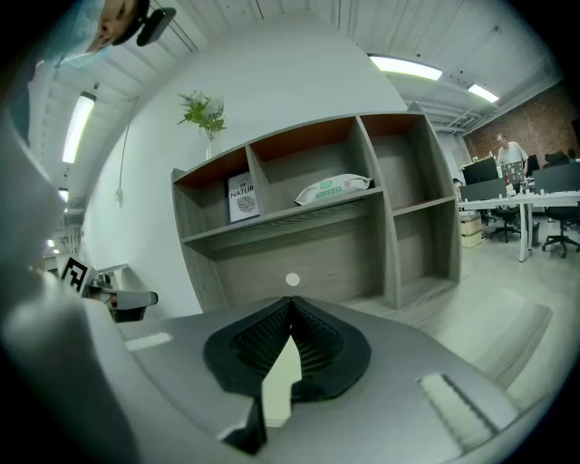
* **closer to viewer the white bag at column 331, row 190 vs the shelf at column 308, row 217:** the white bag
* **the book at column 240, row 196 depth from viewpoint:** 0.450 m
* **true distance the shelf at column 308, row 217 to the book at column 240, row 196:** 0.246 m
